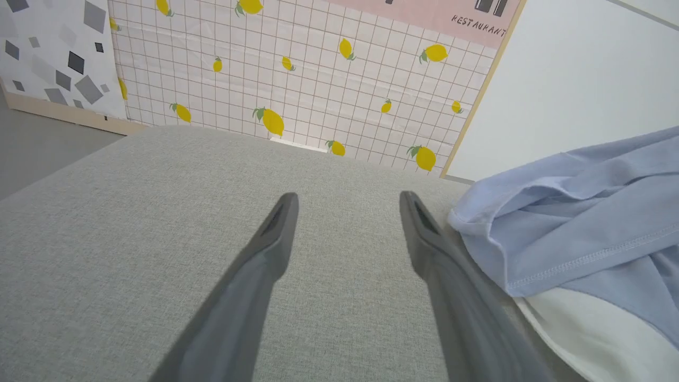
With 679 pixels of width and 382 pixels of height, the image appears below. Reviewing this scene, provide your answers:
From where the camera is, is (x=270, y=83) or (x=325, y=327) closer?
(x=325, y=327)

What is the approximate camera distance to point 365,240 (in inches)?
10.96

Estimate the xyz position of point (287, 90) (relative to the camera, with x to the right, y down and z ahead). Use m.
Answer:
(-0.174, -0.311, 0.896)

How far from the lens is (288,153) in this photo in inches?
17.05

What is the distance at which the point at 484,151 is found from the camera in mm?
1136

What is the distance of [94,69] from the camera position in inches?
35.50

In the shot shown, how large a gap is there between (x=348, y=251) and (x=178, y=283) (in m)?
0.150

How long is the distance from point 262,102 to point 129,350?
870 mm

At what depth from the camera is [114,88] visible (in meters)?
0.935

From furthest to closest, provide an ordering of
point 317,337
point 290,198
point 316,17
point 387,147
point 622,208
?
point 387,147 → point 316,17 → point 622,208 → point 317,337 → point 290,198

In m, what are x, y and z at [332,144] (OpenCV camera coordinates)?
(-0.022, -0.139, 0.982)

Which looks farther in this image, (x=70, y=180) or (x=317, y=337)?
(x=70, y=180)

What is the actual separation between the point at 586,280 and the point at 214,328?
12.03 inches

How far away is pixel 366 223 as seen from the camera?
0.991ft

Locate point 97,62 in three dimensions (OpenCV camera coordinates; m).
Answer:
(-0.862, -0.423, 0.889)

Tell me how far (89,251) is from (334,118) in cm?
80.1

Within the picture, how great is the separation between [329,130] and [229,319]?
36.33 inches

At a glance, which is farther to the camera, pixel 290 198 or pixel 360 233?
pixel 360 233

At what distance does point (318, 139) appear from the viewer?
97.8cm

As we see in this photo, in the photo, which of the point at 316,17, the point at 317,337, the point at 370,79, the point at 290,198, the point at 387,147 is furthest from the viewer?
the point at 387,147

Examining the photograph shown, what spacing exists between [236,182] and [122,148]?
195 millimetres

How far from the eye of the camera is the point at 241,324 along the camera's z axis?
0.061 m

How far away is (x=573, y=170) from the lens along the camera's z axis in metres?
0.285
